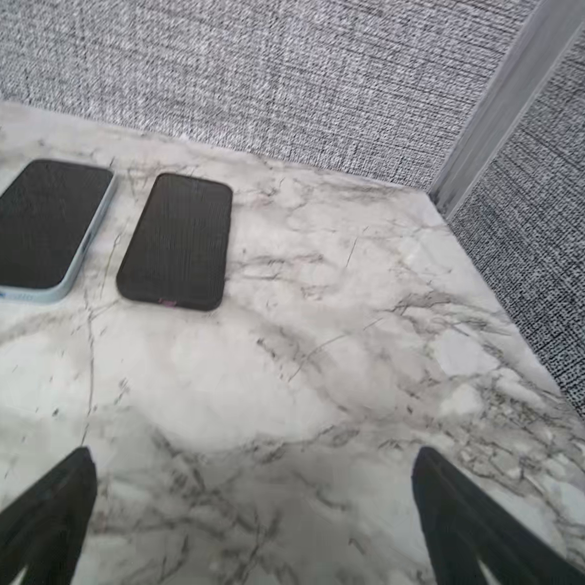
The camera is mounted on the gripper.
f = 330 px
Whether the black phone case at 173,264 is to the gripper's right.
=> No
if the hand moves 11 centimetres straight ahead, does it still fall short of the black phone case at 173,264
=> Yes
